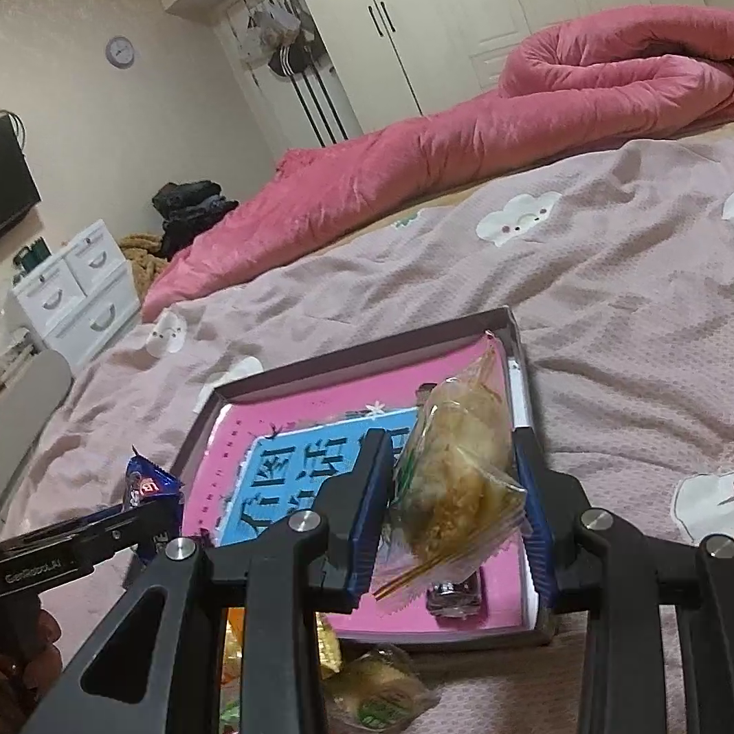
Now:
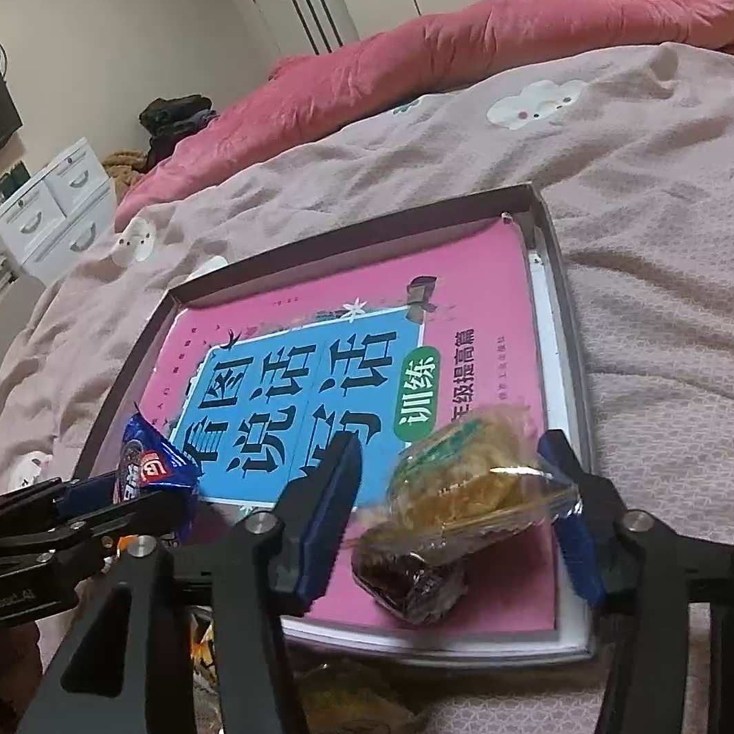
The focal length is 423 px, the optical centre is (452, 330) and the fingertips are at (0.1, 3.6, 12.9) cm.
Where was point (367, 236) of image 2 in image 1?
[381, 350]
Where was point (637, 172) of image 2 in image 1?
[592, 287]
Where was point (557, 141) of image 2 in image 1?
[531, 261]
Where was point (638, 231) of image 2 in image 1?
[587, 342]
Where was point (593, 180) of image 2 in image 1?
[559, 294]
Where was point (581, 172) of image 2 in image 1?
[550, 287]
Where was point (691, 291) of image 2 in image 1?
[626, 386]
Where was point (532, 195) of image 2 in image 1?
[507, 316]
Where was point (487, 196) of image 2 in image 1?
[473, 318]
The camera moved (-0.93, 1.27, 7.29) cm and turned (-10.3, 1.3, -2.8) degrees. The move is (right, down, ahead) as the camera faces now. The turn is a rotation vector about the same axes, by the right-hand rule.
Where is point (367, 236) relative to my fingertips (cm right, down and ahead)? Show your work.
In image 1: (381, 350)
Lens distortion: too large to triangulate
Depth by eye ≈ 25.8 cm
Right of the camera ≈ -5.4 cm
Down from the camera ≈ -6.0 cm
From the fingertips = (right, down, depth) - fingertips = (-5.4, -6.0, 25.8) - (0.1, 3.6, 12.9) = (-5.5, -9.6, 12.9) cm
Between the fingers? no
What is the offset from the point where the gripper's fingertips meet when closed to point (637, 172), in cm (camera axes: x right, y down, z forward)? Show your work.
In image 1: (592, 287)
Lens distortion: too large to triangulate
Depth by eye ≈ 21.8 cm
Right of the camera ≈ 10.8 cm
Down from the camera ≈ -9.3 cm
From the fingertips = (right, down, depth) - fingertips = (10.8, -9.3, 21.8) - (0.1, 3.6, 12.9) = (10.7, -12.9, 8.9) cm
Between the fingers? no
